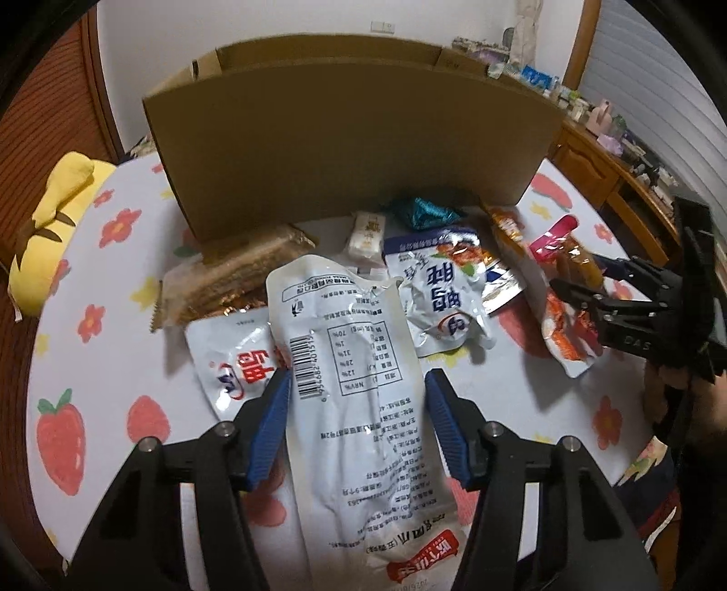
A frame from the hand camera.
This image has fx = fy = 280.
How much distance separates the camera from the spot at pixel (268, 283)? The z-distance from the camera to the spot at pixel (268, 283) is 13.3 cm.
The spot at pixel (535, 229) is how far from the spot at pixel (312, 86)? The spot at pixel (312, 86) and the spot at pixel (535, 229) sit about 23.9 cm from each other.
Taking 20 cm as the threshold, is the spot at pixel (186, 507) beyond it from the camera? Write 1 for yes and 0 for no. 0
